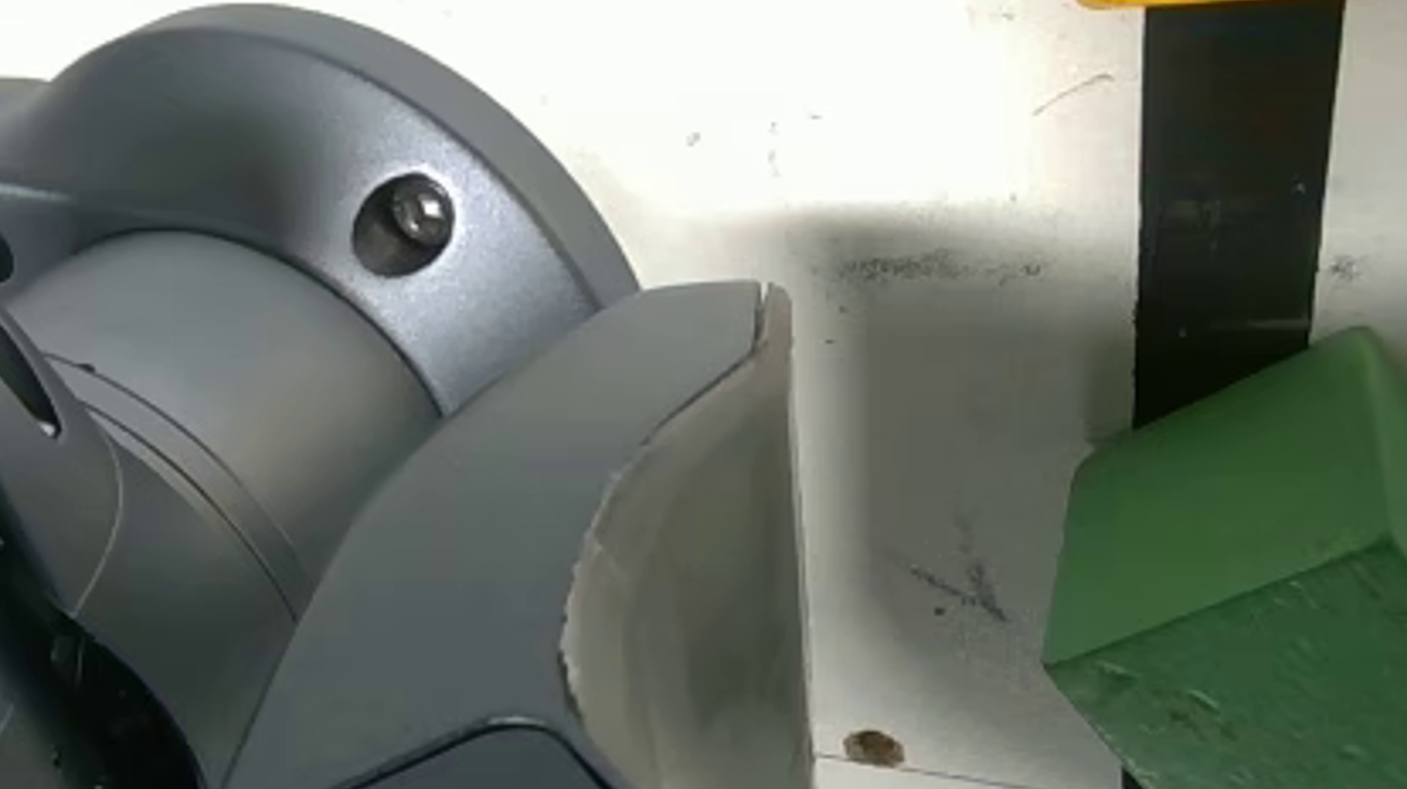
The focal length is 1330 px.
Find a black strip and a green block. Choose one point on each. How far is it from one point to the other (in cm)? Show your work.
Black strip: pixel (1235, 76), depth ≈ 14.3 cm
Green block: pixel (1296, 620), depth ≈ 12.9 cm
Difference across the image ≈ 5.7 cm
Depth difference = 14.3 - 12.9 = 1.4 cm
Straight-line distance = √(difference across the image² + depth difference²) = √(5.7² + 1.4²) = 5.9 cm
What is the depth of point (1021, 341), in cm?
16.9
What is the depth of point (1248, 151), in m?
0.147
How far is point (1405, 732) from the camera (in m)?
0.133
